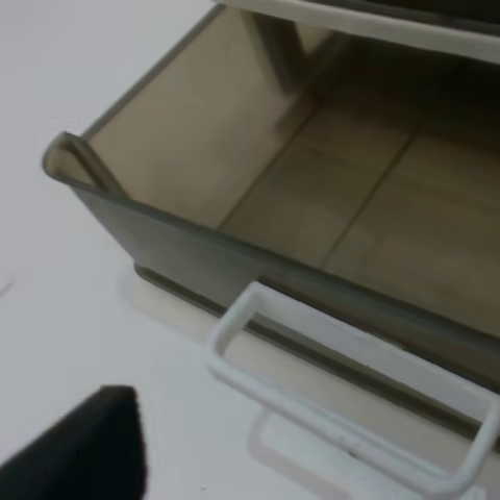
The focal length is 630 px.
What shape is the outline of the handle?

The handle is roughly a long rectangle with rounded corners.

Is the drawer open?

Yes, the drawer is open.

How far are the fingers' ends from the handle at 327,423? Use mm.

96mm.

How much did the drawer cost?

I can't tell from the photo what the drawer cost.

